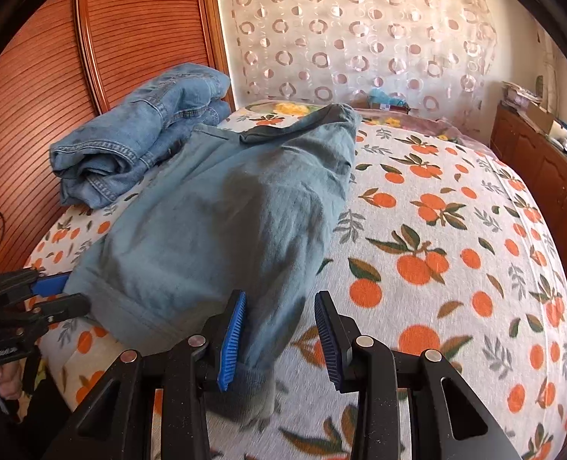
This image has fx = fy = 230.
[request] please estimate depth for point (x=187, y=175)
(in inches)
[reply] 9.3 inches
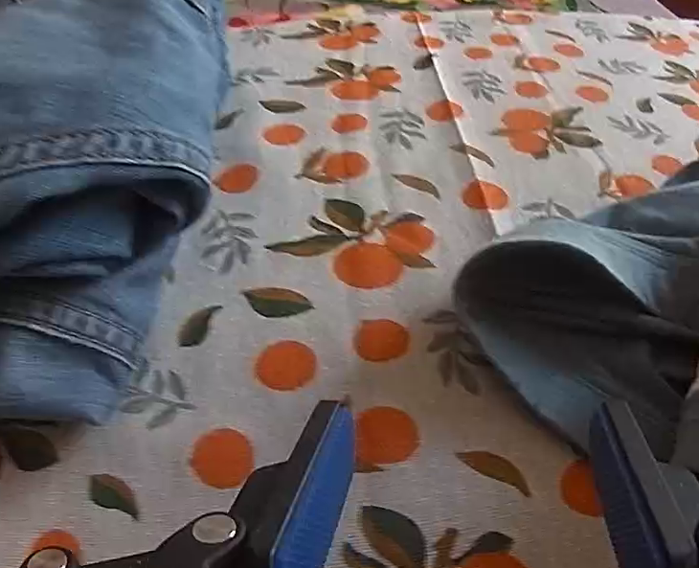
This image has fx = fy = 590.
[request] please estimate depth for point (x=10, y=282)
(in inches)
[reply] 6.5 inches
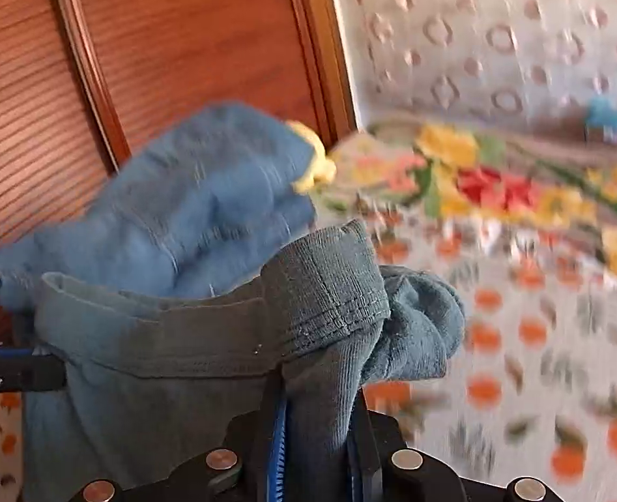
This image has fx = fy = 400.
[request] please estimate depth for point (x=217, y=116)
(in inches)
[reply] 15.5 inches
